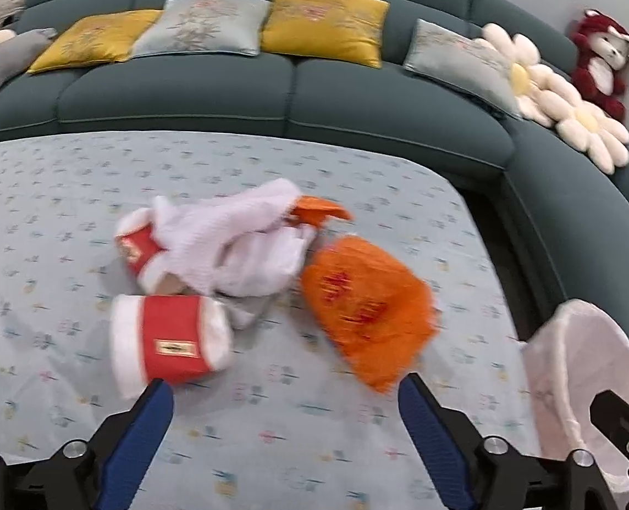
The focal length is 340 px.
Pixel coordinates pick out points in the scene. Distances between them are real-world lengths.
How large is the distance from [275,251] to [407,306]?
0.382 ft

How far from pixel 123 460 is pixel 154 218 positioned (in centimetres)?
25.3

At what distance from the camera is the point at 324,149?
1.632ft

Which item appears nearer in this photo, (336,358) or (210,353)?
(210,353)

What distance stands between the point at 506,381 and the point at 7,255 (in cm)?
55.6

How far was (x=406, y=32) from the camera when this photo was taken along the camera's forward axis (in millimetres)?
1098

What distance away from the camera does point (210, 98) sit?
0.79 m

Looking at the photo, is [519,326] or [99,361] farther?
[519,326]

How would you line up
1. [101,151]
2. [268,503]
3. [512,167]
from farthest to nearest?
[512,167] > [101,151] > [268,503]

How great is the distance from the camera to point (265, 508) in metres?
0.18

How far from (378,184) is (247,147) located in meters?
0.19

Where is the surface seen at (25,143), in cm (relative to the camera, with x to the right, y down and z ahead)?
(-51.2, -22.2, 42.2)

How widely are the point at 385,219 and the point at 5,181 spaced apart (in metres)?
0.56

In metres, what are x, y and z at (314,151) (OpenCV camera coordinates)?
(0.001, -0.153, 0.485)

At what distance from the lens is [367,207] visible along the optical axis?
1.356 feet

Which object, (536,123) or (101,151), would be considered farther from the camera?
(536,123)

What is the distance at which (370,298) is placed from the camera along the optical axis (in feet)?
0.85

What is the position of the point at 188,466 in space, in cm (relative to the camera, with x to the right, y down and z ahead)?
(-8.5, 14.6, 18.9)

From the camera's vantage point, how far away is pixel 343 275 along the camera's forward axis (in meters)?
0.27

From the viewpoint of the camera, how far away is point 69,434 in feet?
0.58

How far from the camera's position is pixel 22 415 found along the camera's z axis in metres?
0.17

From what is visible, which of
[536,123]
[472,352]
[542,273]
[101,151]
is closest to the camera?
[472,352]

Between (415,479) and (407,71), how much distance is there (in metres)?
1.14
